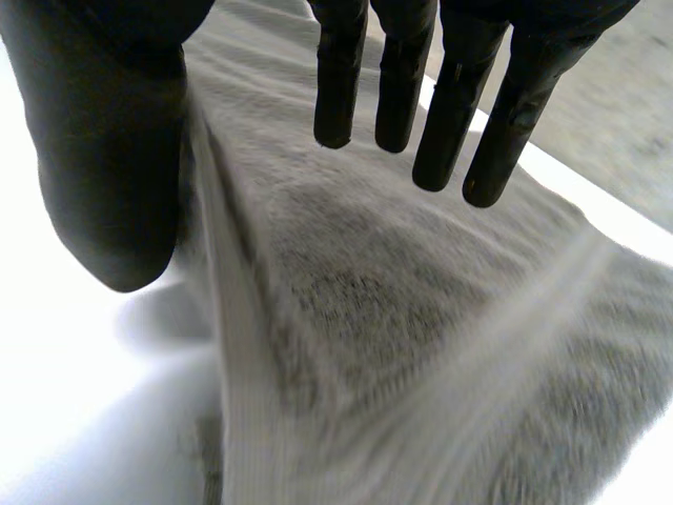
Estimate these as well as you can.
Measured in 3D, the distance from point column 497, row 273 to point column 663, row 257 is 264 mm.
The range from the camera to point column 205, row 380 is 243 mm.
The z-distance from the camera to point column 103, row 319 is 249 mm.
The distance from point column 205, row 380 to point column 103, row 319 is 73 mm.
